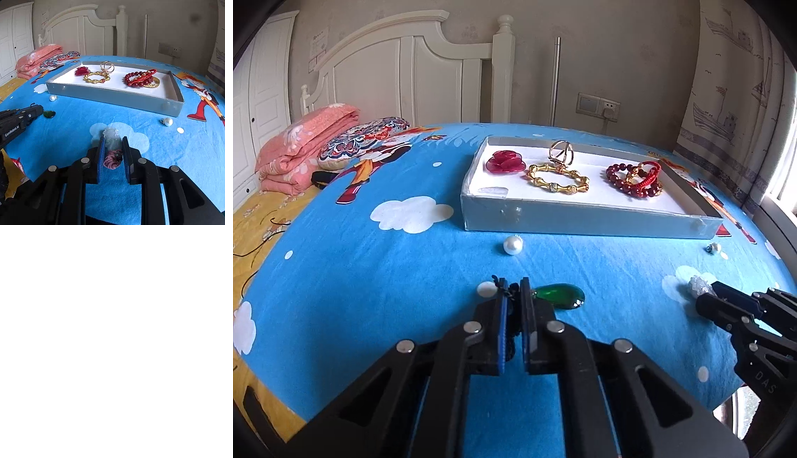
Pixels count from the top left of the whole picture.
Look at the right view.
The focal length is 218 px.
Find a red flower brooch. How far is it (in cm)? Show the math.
Pixel: (506, 162)
Opposite edges: (486, 162), (522, 160)
Span in pixels = √((522 - 486)² + (162 - 160)²) = 36 px
Physical span ≈ 4.4 cm
Distance = focal length · physical span / span in pixels = 218 · 4.4 / 36 = 26.6 cm
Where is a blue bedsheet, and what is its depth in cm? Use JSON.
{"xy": [374, 282], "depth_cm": 12.7}
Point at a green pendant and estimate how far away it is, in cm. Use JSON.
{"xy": [559, 295], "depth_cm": 12.2}
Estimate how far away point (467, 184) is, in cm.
16.8
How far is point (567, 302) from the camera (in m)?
0.120
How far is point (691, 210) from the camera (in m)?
0.226
